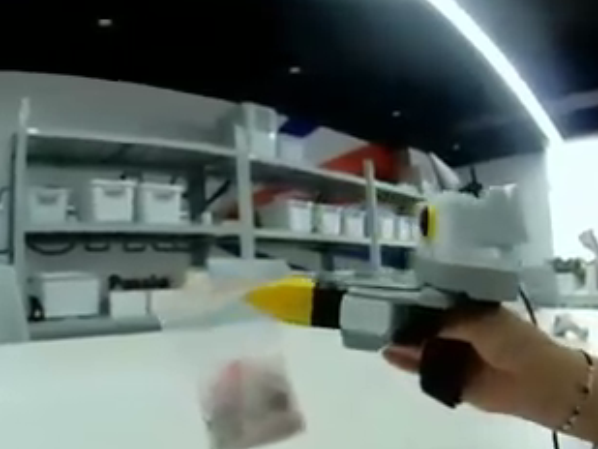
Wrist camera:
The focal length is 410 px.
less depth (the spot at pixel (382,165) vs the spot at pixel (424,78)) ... the spot at pixel (424,78)
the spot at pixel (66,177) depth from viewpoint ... 291 centimeters
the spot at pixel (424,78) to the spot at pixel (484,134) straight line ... 185 centimeters
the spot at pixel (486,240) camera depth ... 24 centimeters
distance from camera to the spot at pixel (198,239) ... 366 centimeters
